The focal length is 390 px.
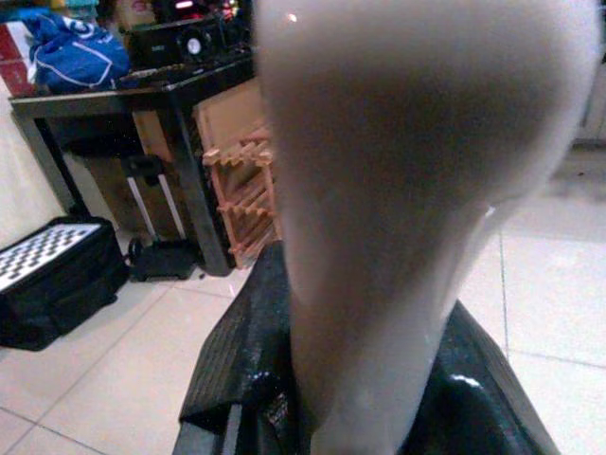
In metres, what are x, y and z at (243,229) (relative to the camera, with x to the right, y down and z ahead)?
(-0.219, 0.011, 1.365)

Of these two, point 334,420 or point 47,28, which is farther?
point 47,28

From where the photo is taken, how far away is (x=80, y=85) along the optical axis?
3.883ft

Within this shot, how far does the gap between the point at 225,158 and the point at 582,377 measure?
1068 mm

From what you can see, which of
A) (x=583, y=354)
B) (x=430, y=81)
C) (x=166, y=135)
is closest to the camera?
(x=430, y=81)

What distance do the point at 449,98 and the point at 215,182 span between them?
1.21m

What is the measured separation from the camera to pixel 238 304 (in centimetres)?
6.9

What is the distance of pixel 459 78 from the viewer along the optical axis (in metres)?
0.05

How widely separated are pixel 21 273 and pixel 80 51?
69.4 cm

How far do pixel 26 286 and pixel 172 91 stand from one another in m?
0.71

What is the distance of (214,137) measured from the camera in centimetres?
124.7

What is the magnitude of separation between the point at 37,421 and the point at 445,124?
1251 mm

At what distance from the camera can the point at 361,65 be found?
0.05 metres

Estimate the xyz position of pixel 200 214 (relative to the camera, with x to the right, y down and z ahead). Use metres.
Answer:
(-0.341, -0.039, 1.247)

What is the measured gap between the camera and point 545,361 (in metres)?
0.92

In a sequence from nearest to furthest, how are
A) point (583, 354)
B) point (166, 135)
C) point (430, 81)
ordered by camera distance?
point (430, 81), point (583, 354), point (166, 135)

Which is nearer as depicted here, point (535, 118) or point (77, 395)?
point (535, 118)

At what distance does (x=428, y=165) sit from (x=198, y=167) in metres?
1.18

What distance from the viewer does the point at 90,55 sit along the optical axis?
116.9 centimetres

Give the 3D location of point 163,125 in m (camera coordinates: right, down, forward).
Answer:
(-0.410, -0.291, 1.106)

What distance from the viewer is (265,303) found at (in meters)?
0.06

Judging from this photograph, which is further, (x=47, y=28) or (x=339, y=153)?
(x=47, y=28)

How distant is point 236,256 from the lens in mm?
1345
